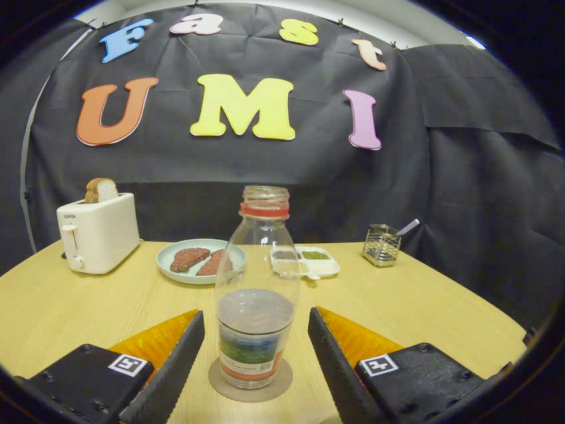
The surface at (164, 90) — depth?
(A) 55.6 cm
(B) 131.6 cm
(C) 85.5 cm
A
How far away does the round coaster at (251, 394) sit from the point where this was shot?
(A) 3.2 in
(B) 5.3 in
B
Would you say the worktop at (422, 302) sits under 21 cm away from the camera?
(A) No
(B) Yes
A
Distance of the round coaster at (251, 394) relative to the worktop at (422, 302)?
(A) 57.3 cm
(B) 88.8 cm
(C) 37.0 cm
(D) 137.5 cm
C
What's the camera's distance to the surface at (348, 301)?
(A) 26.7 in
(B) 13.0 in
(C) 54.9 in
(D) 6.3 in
B
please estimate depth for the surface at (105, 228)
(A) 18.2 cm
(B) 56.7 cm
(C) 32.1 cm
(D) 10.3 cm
C
